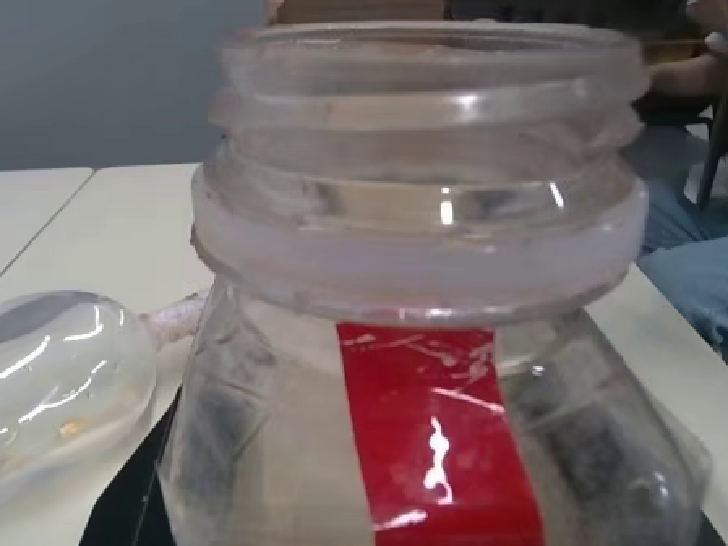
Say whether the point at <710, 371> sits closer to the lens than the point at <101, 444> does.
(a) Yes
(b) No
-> b
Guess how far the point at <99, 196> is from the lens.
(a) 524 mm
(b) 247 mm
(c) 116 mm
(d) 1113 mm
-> a
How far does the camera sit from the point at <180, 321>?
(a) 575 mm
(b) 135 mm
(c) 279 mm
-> c
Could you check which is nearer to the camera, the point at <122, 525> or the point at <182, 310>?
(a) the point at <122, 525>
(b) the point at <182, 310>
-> a
